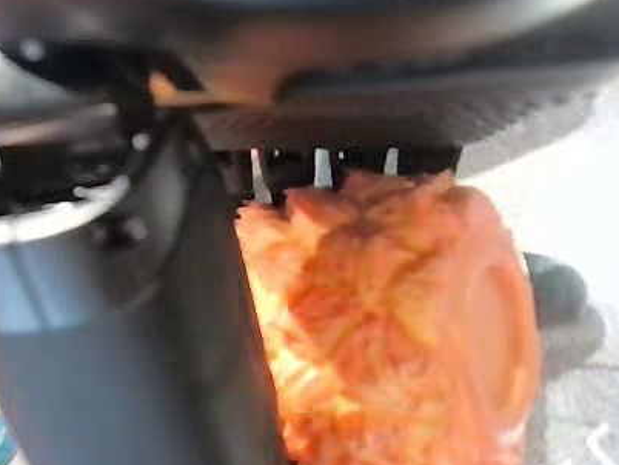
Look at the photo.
Find the real distance, not the image one, between pixel (296, 304) and pixel (364, 384).
2.2 centimeters.

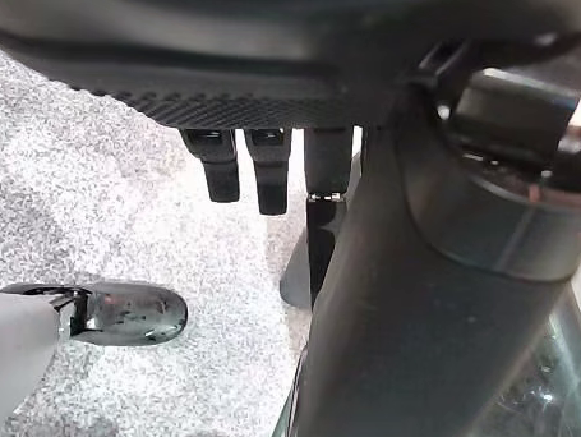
Find the real distance, not the image one, between pixel (345, 15) and pixel (331, 429).
7.7 centimeters.

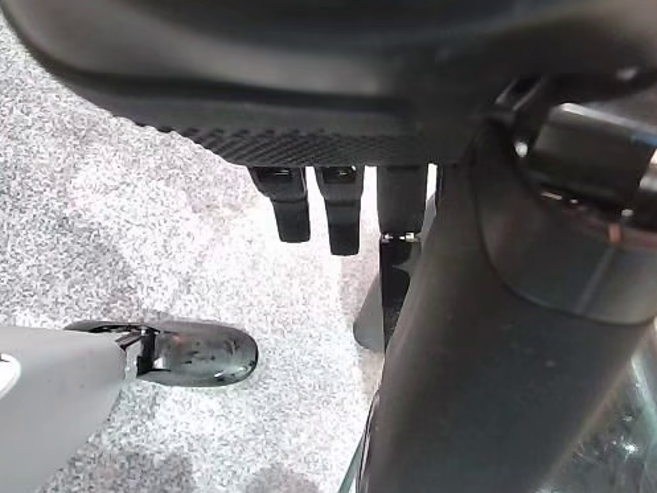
Find the real distance, not the image one, between pixel (532, 165) and pixel (512, 386).
3.3 centimeters.

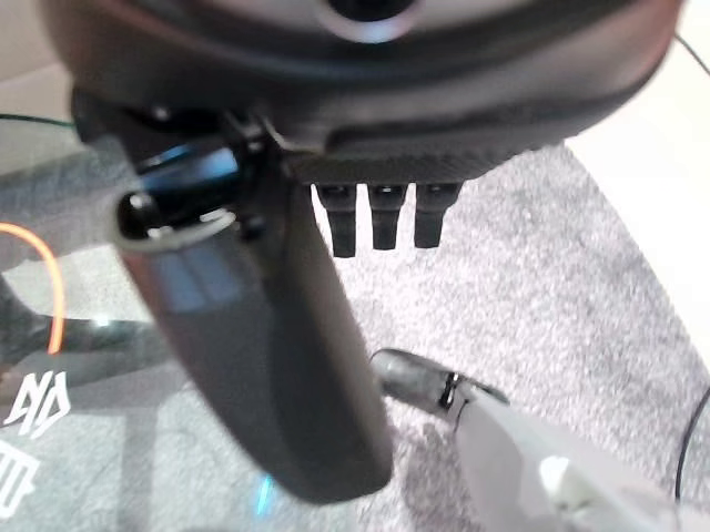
Find the real distance, not the image one, between pixel (540, 229) and pixel (324, 458).
53.3 centimeters.

